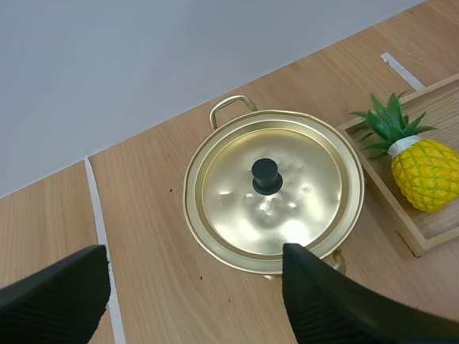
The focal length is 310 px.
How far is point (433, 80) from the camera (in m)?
0.387
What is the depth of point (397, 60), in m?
0.415
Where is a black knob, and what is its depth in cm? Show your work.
Position in the image: (268, 181)
Edge pixels: (265, 159), (269, 194)
Size in the image = √((269 - 265)² + (194 - 159)²) = 35 px
Physical size ≈ 3.3 cm
Depth = focal length · physical size / size in the image = 310 · 3.3 / 35 = 29.2 cm
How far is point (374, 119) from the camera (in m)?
0.311
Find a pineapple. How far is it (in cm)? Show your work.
Position in the image: (431, 174)
Edge pixels: (374, 110), (454, 200)
Size in the image = √((454 - 374)² + (200 - 110)²) = 120 px
Physical size ≈ 11.4 cm
Depth = focal length · physical size / size in the image = 310 · 11.4 / 120 = 29.4 cm
